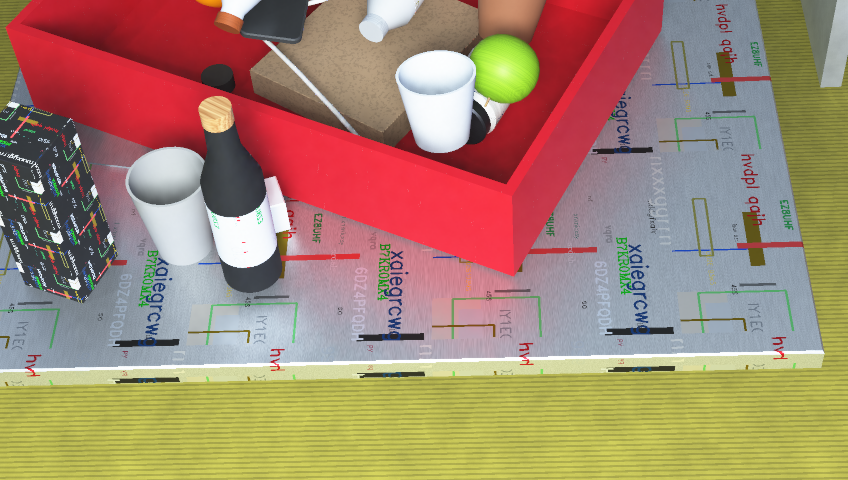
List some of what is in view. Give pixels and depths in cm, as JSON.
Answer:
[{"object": "box", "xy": [360, 64], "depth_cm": 164.5}, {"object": "cap", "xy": [219, 77], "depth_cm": 167.3}]

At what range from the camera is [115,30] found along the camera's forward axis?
1763 millimetres

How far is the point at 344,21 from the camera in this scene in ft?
5.55

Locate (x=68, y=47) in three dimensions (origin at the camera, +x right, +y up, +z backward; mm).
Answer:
(-375, 203, -1571)

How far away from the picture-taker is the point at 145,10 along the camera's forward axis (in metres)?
1.78

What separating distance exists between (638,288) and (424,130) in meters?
0.27

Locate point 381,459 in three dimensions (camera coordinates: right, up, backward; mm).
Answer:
(-66, -338, -2294)

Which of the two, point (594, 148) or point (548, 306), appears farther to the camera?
point (594, 148)

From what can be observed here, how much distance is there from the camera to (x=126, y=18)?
5.827ft

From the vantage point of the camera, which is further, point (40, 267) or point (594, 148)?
point (594, 148)

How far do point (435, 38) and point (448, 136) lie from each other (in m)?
0.19

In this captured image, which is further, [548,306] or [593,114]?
[593,114]

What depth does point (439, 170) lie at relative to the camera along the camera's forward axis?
142.3cm

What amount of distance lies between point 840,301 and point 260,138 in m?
1.26

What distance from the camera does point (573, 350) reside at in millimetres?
1426

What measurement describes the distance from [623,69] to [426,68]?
22.7 cm

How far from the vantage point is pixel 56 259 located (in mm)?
1455

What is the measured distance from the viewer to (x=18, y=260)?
148.9 centimetres
